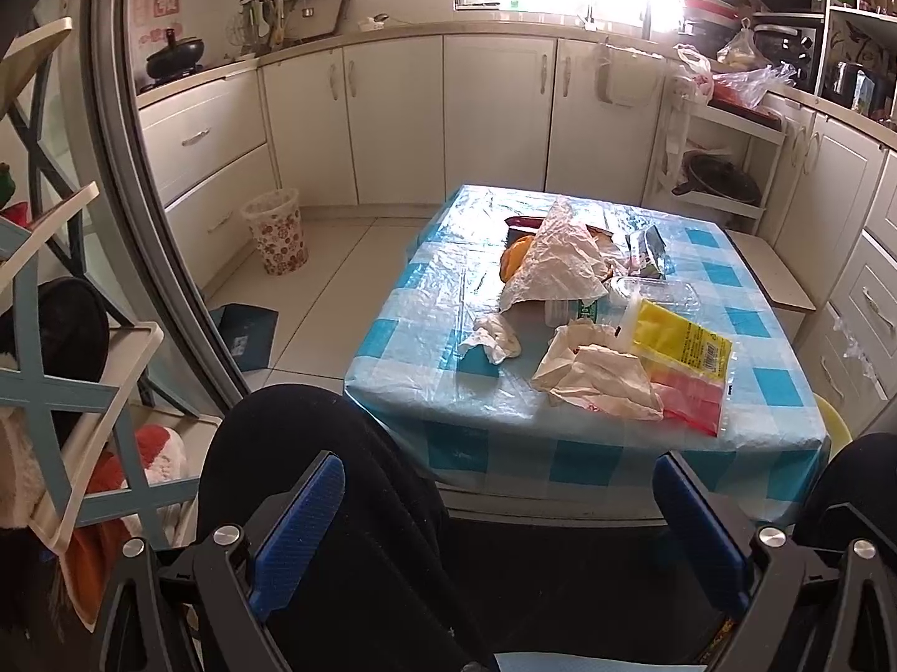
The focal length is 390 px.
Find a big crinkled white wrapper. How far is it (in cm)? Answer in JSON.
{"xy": [555, 261], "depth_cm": 36.6}
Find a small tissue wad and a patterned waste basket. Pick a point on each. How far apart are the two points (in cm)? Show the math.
Small tissue wad: at (495, 338), depth ≈ 36.5 cm
Patterned waste basket: at (273, 231), depth ≈ 108.0 cm
Difference in the image plane ≈ 82.6 cm
Depth difference = 108.0 - 36.5 = 71.5 cm
Distance = √(difference in the image plane² + depth difference²) = √(82.6² + 71.5²) = 109.2 cm
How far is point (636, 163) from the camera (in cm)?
118.6
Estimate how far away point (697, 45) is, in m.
1.025
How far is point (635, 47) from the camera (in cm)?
87.4
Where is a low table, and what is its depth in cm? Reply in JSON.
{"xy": [424, 309], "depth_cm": 40.6}
